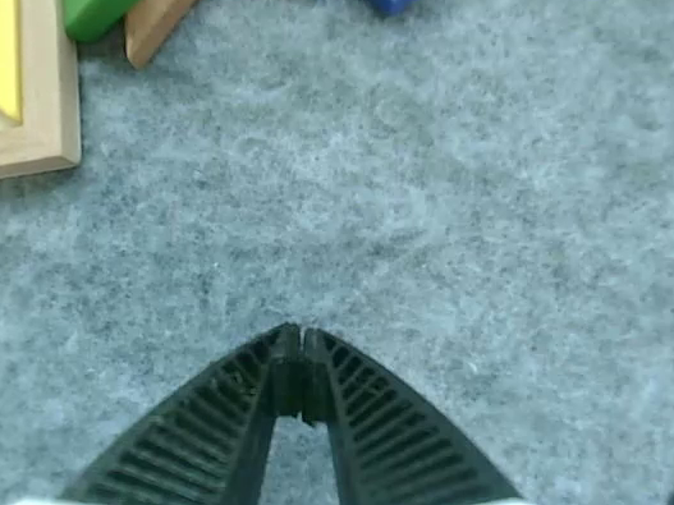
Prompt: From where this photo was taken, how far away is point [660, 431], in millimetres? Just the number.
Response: 130

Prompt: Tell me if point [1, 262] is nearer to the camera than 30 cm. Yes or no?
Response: Yes

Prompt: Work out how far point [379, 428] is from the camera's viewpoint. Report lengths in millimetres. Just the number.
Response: 95

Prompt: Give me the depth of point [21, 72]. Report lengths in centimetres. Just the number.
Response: 14.7

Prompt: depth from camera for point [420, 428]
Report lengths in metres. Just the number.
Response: 0.094

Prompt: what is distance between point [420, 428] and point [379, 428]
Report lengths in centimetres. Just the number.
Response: 0.7

